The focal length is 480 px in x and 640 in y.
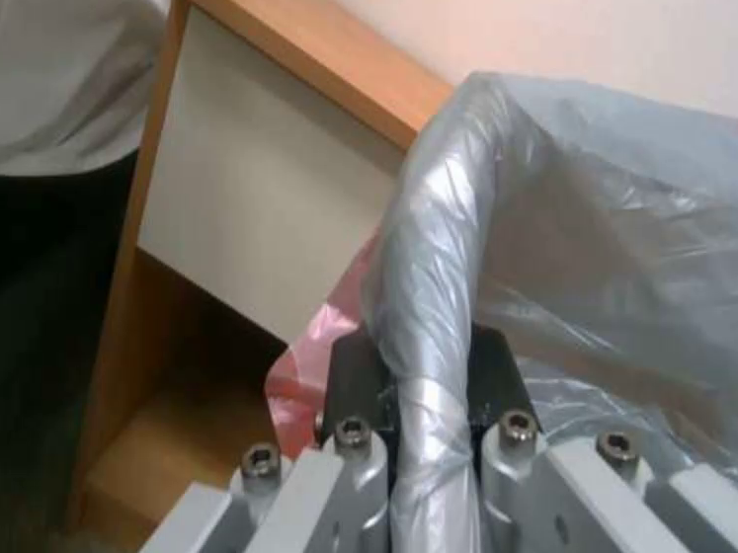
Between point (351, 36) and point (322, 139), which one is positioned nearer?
point (322, 139)

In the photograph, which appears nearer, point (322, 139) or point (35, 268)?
point (322, 139)

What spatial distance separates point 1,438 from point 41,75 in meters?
0.351

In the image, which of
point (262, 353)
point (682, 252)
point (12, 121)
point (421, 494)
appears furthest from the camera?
point (262, 353)

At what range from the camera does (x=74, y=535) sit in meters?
0.489

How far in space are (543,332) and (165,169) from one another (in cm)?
29.5

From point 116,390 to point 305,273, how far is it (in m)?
0.231

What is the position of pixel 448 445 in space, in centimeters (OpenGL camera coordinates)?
(1.7, -2.8, -10.4)

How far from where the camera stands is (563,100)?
161 millimetres

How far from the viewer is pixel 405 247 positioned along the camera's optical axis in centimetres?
12.5

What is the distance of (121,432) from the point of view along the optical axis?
0.526m

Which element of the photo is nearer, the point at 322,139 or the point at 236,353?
the point at 322,139

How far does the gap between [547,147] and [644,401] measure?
91 mm

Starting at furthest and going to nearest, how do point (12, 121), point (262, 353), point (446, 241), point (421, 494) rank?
point (262, 353) > point (12, 121) > point (446, 241) > point (421, 494)

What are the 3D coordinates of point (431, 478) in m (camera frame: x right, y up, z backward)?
(0.013, -0.032, -0.100)

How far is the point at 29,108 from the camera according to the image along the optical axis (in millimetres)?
311

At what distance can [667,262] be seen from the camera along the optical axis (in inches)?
6.76

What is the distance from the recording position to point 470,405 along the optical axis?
11.4 centimetres

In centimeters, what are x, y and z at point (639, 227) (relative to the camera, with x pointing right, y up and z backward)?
(9.5, 1.3, -16.9)

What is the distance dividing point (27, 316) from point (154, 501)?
0.689ft

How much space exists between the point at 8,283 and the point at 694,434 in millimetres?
513

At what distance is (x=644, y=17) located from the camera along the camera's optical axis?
1.908 ft

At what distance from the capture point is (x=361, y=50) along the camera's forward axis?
0.443 meters
